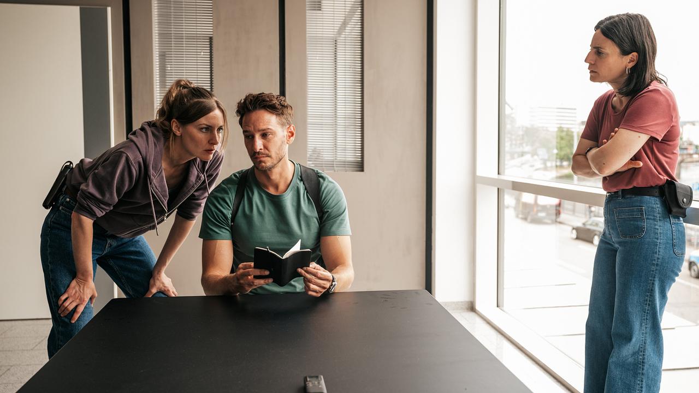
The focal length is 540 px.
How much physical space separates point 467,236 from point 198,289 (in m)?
2.02

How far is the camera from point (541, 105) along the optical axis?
326 centimetres

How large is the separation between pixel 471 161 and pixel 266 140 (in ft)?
7.57

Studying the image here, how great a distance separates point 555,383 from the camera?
105 inches

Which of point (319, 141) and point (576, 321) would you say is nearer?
point (576, 321)

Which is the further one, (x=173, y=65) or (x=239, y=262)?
(x=173, y=65)

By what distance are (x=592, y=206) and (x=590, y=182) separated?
25 centimetres

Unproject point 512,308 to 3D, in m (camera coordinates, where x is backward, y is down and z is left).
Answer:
(-3.82, 0.80, -1.16)

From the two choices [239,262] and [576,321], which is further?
[576,321]

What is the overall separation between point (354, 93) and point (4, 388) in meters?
2.78

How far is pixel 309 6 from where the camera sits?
3904mm

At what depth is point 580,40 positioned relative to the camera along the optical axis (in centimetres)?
280

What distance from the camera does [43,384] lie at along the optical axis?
103 centimetres

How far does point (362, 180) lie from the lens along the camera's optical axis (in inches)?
157

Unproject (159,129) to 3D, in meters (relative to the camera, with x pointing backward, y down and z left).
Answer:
(-2.00, -0.25, 0.71)

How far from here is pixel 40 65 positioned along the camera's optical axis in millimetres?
3670

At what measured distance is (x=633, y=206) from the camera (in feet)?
5.99

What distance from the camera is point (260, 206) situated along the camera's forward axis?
197cm

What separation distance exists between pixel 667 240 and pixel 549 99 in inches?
61.8

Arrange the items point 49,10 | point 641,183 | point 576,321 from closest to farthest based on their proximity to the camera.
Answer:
point 641,183 → point 576,321 → point 49,10

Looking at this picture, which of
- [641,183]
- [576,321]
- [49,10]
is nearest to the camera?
[641,183]

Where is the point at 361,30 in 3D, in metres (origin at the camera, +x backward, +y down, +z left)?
(-3.94, -1.22, -0.09)

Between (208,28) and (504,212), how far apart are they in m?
2.51
